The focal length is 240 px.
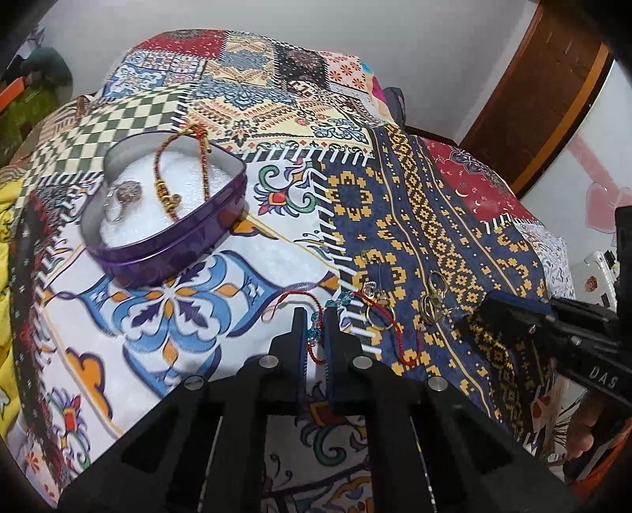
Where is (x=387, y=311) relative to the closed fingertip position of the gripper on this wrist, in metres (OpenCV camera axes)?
(0.043, 0.000, 0.011)

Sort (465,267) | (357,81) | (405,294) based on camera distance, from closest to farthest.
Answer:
(405,294), (465,267), (357,81)

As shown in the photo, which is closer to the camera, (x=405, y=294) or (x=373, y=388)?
(x=373, y=388)

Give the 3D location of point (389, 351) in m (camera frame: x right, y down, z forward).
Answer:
(0.041, 0.055, 0.125)

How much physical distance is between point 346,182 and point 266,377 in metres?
0.155

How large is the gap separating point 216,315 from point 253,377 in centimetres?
4.7

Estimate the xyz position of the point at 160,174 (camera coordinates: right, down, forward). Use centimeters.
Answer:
(-9.1, -4.7, 11.5)

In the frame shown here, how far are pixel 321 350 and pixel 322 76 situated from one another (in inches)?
25.17

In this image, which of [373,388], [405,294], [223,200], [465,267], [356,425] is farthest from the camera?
[465,267]

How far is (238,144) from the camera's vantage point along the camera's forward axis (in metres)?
0.167

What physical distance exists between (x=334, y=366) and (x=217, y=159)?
12.8 centimetres

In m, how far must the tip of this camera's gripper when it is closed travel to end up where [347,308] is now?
0.018

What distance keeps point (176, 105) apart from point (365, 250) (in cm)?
20.8

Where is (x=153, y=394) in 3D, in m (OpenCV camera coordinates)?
(-0.071, 0.060, 0.073)

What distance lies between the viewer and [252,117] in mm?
176

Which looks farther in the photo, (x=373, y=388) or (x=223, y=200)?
(x=223, y=200)

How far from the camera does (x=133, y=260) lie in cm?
8.7

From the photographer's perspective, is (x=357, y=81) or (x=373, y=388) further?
(x=357, y=81)

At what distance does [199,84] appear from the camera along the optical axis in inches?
7.66

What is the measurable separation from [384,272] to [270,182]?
102 mm

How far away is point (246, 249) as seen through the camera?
134 mm

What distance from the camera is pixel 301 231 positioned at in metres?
0.161

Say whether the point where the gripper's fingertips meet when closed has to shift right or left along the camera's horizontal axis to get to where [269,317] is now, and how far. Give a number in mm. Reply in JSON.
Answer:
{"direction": "left", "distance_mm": 24}

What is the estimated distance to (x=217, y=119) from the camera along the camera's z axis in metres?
0.168

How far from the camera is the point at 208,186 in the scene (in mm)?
120

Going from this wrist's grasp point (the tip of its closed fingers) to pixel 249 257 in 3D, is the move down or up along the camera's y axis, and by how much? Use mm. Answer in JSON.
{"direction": "up", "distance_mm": 33}

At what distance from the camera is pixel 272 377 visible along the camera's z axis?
7.4 cm
